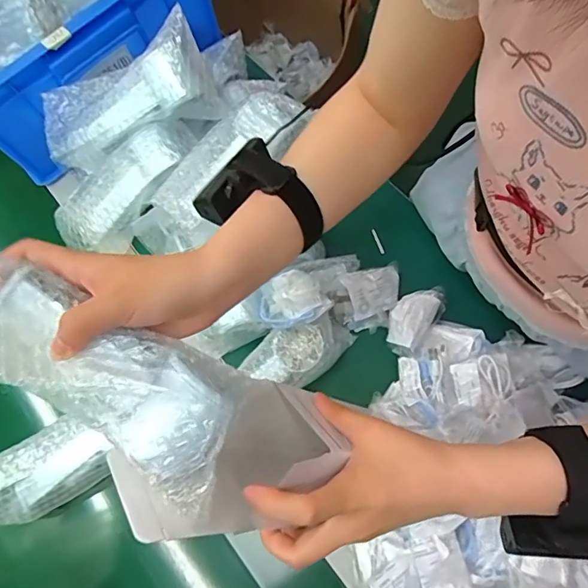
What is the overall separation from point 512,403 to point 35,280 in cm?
37.7

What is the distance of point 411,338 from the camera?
492mm

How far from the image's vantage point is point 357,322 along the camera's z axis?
1.732 feet

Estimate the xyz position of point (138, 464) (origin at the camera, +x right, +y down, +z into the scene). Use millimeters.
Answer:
(-87, 95, 265)

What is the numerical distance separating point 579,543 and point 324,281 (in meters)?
0.314

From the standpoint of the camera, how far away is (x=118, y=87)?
20.08 inches

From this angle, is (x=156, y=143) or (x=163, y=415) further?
(x=156, y=143)

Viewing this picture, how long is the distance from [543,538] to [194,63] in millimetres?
514

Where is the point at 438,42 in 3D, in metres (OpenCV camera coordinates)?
(0.089, -0.155, 0.294)

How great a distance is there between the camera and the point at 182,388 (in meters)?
0.264

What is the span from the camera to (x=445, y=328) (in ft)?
1.657

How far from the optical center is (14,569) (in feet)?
2.214

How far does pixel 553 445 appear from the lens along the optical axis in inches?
12.05

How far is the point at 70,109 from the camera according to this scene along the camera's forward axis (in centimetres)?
54.9

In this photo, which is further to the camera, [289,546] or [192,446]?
[289,546]

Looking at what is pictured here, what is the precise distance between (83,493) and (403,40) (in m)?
0.520

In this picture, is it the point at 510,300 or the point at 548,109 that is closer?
the point at 548,109

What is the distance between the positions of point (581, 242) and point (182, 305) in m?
0.221

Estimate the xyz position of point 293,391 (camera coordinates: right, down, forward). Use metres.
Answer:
(0.000, 0.069, 0.336)

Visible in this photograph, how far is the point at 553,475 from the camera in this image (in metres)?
0.287

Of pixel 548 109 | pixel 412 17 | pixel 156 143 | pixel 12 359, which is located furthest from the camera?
pixel 156 143

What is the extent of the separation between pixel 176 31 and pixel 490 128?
36.7 cm

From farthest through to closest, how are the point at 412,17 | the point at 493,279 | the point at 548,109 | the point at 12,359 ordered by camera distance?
the point at 493,279
the point at 412,17
the point at 12,359
the point at 548,109
